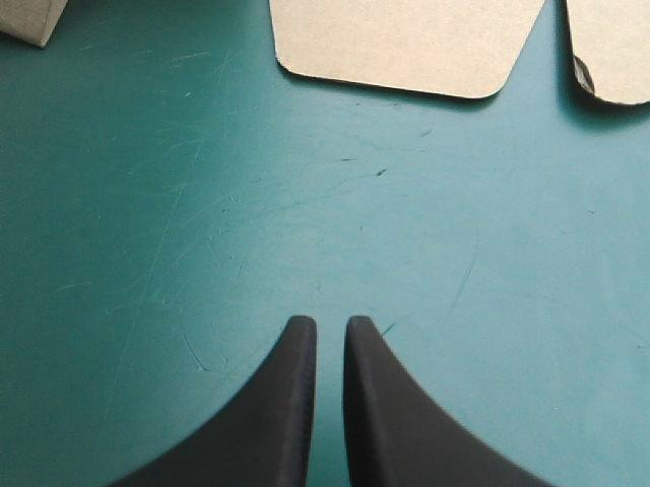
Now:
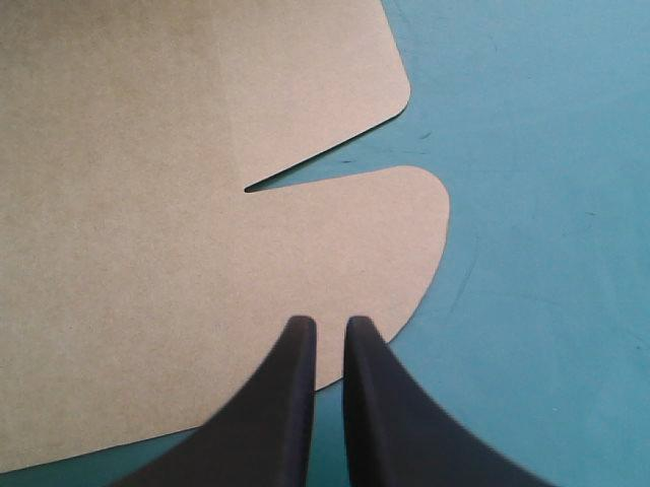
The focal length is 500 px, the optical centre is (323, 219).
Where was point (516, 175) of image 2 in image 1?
[516, 173]
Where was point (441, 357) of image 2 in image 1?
[440, 356]
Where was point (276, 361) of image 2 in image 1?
on the gripper
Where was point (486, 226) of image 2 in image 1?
[486, 224]
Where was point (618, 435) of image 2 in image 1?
[618, 435]
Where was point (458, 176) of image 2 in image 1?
[458, 173]
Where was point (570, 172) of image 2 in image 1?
[570, 171]
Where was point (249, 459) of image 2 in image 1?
on the gripper
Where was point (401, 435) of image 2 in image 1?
on the gripper
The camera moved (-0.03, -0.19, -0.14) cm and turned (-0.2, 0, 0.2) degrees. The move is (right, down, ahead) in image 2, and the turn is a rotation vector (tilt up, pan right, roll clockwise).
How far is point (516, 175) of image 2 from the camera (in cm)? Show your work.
In image 1: (516, 173)
Lens distortion: small
Without the rotation = (516, 173) rotated by (0.2, 0, -0.2) degrees = (516, 171)
Disparity in y = 171 - 175 = -4 px, too small to triangulate
Depth by eye ≈ 25.2 cm
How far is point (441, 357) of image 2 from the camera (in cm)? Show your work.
In image 1: (440, 356)
Lens distortion: small
Without the rotation = (440, 356) rotated by (0.2, 0, -0.2) degrees = (440, 354)
Disparity in y = 354 - 357 = -3 px, too small to triangulate
Depth by eye ≈ 21.7 cm
